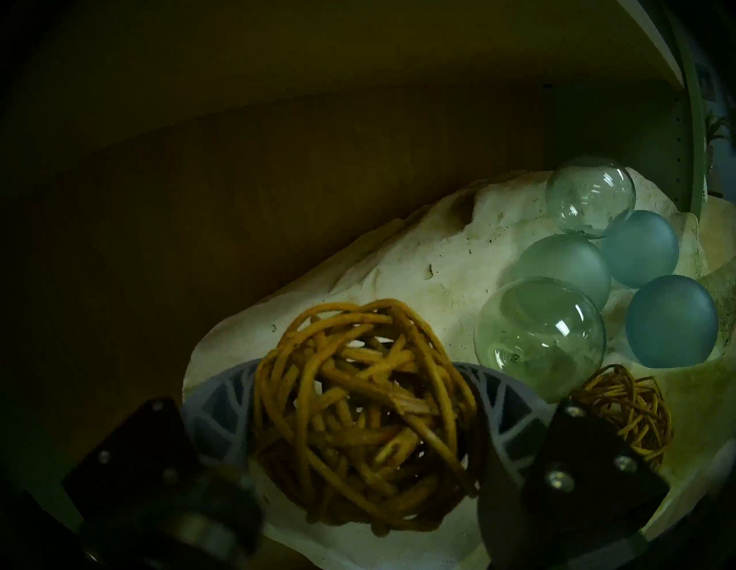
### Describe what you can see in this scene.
A gripper with grey lattice-like fingers is around a woven, yellow-brown ball made of twig-like strands. To the right are several clear, greenish and blue glass-like spheres, along with a smaller woven ball. They are on or in a large pale piece, with a dark brown panel behind.

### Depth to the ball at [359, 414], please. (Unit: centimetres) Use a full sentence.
Relative to the camera, the ball at [359, 414] sits at a depth of 8.6 cm.

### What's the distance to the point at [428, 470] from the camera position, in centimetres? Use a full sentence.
The range from the camera to the point at [428, 470] is 8.0 cm.

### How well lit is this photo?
It is dim, with very dark areas on the left and around the edges.

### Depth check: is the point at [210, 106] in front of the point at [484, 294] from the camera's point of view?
Yes.

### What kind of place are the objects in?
They appear to be inside a shelf or cabinet, on or in a large pale piece with an uneven surface.

